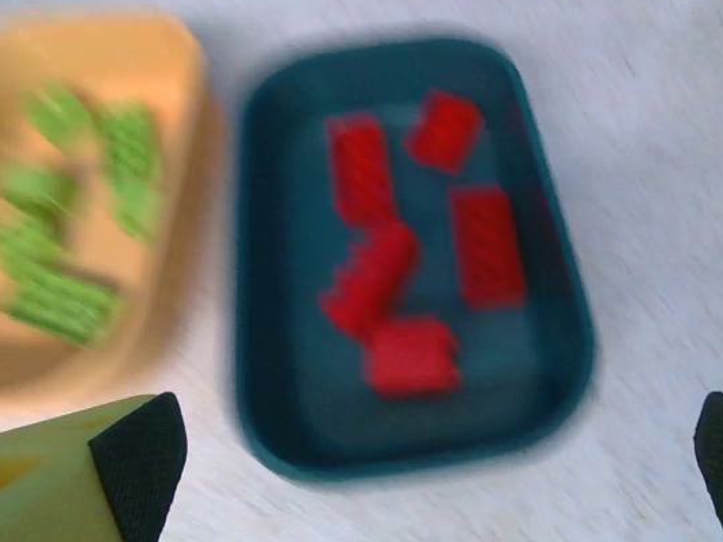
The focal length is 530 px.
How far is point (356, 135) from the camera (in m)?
0.34
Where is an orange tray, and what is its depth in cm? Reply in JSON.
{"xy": [112, 57], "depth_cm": 35.7}
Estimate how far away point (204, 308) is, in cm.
31.2
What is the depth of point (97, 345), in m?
0.30
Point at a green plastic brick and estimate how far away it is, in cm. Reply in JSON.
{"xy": [56, 111], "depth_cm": 36.1}
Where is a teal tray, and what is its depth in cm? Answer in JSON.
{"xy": [316, 426], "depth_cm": 27.7}
